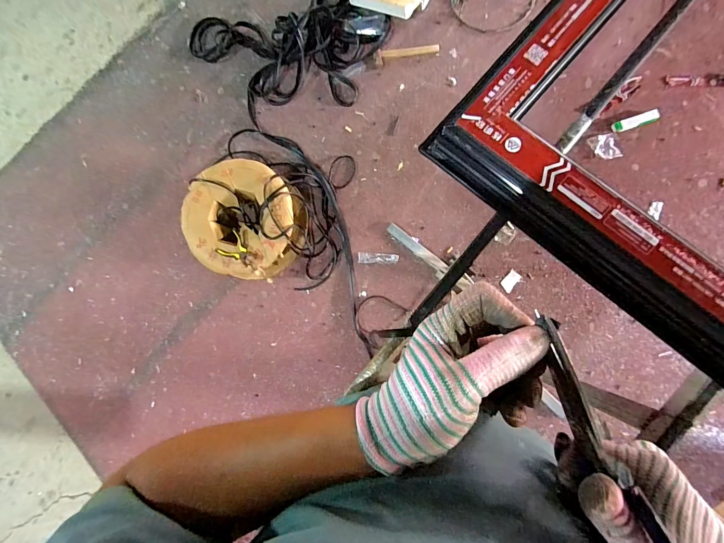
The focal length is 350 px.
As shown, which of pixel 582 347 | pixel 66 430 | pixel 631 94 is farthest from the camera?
pixel 66 430

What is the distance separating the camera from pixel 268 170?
1442mm

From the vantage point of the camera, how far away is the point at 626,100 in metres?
1.506

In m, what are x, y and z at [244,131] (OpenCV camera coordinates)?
(-0.563, -0.669, 1.672)

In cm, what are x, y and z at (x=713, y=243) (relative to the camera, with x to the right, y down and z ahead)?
(142.2, -11.3, 139.9)

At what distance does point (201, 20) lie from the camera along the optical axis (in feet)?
5.813

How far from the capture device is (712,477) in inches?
49.29

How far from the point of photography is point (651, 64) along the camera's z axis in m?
1.522

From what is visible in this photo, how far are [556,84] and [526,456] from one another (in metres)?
1.714

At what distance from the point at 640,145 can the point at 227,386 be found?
2044 mm

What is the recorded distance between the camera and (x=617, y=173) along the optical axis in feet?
4.790

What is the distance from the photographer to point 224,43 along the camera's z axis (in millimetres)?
1724

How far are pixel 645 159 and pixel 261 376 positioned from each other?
6.147ft

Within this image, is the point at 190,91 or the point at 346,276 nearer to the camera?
the point at 346,276

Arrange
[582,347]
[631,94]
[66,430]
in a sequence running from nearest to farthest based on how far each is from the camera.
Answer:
[582,347]
[631,94]
[66,430]

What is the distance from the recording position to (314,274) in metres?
1.530

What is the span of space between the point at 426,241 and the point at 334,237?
398 mm

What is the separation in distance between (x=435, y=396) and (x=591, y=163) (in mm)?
1637

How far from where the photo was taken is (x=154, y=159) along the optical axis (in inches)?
67.65

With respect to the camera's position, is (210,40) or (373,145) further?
(210,40)

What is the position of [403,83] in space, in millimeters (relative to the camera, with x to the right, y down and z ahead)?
(190, -854, 1596)

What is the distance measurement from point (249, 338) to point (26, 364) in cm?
120.3

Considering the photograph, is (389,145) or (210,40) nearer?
(389,145)
